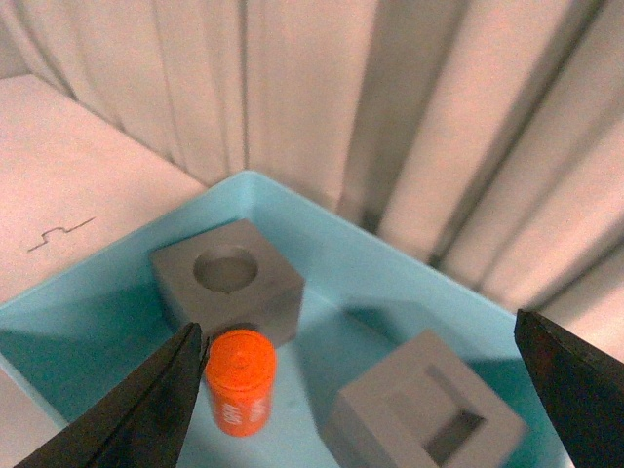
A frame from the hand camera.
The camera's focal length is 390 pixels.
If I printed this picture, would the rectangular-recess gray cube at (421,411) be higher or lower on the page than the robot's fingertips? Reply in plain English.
The rectangular-recess gray cube at (421,411) is lower in the picture.
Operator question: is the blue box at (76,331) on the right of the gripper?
no
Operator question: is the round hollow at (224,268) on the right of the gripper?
no
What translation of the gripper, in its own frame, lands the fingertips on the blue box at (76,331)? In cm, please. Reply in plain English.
Using the gripper's own axes, the move from the fingertips to the blue box at (76,331) is 18.5 cm left, 13.5 cm down and 13.8 cm forward.
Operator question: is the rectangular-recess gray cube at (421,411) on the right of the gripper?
yes
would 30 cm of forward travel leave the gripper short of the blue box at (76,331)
no
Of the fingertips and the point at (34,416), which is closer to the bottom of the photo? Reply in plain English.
The point at (34,416) is closer to the bottom edge than the fingertips.
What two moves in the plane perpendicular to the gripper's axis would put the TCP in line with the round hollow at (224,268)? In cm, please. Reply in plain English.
To line the gripper up with the round hollow at (224,268) in its own frame, it should move 8.1 cm left and 11.2 cm down.
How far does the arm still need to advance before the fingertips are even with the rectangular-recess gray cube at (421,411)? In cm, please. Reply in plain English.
Only counting the approach direction, the rectangular-recess gray cube at (421,411) is forward of the fingertip plane by 8.4 cm.
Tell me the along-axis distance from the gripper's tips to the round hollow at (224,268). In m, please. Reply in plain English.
Projected onto the approach axis, the distance from the fingertips to the round hollow at (224,268) comes to 0.190 m.
